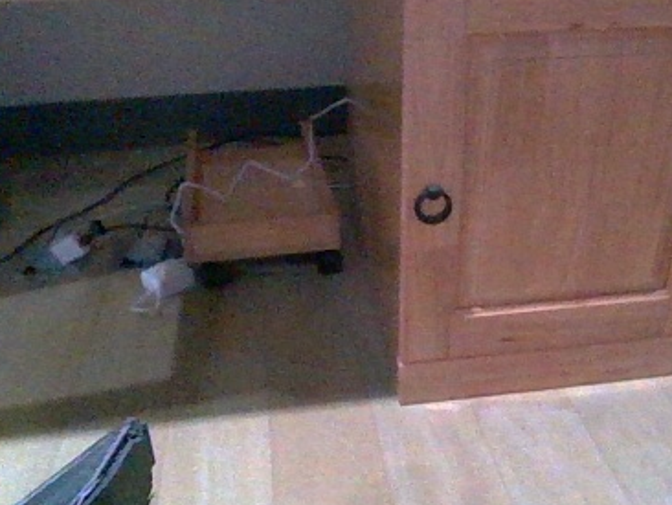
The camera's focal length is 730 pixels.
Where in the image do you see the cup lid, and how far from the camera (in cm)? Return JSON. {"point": null, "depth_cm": null}
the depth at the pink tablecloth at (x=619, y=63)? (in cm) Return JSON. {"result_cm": null}
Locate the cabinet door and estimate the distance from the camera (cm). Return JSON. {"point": [586, 149], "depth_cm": 79.5}
